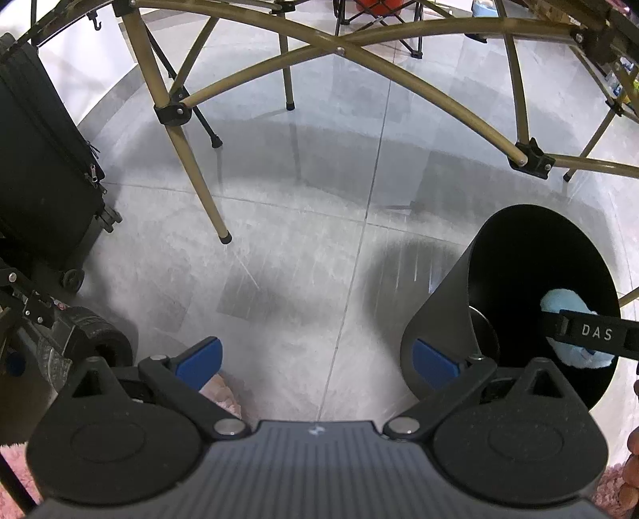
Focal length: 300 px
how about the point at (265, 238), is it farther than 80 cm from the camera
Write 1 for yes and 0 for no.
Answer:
0
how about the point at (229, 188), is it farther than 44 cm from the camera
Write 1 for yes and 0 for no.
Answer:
1
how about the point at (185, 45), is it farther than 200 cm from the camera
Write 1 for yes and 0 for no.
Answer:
0
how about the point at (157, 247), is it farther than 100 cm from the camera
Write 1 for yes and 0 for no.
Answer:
0
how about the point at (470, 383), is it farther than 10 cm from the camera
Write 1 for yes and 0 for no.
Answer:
0
